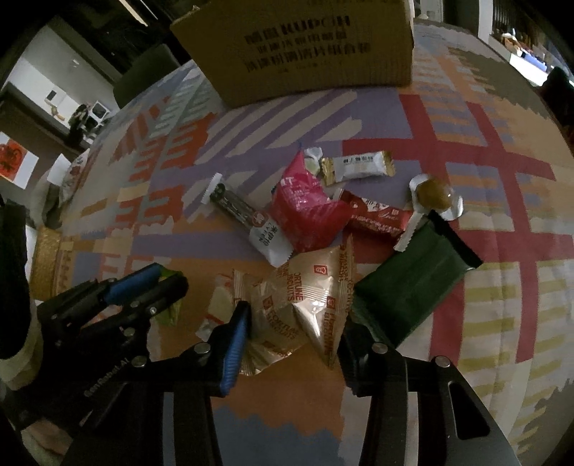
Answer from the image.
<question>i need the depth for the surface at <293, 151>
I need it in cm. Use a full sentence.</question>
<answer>Looking through the camera, the surface at <293, 151> is about 19.3cm away.</answer>
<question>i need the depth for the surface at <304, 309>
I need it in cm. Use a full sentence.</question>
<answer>Looking through the camera, the surface at <304, 309> is about 9.1cm away.</answer>
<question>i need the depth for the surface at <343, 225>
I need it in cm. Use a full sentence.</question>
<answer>Looking through the camera, the surface at <343, 225> is about 13.0cm away.</answer>
